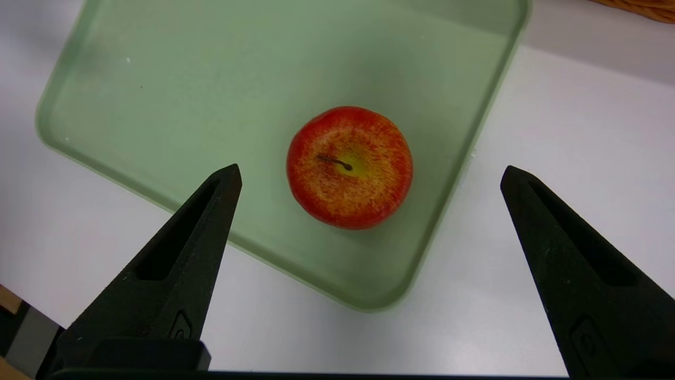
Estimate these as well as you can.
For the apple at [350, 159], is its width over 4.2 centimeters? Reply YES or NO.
YES

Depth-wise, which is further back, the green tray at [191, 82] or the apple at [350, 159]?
the green tray

